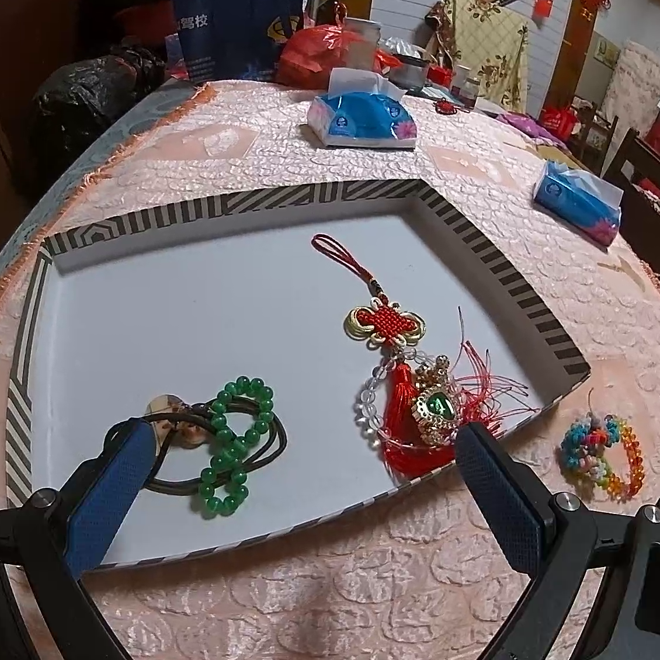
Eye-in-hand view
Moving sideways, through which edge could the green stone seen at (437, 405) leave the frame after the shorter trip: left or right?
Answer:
right
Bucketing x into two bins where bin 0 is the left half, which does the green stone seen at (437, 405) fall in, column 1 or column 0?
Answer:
column 1
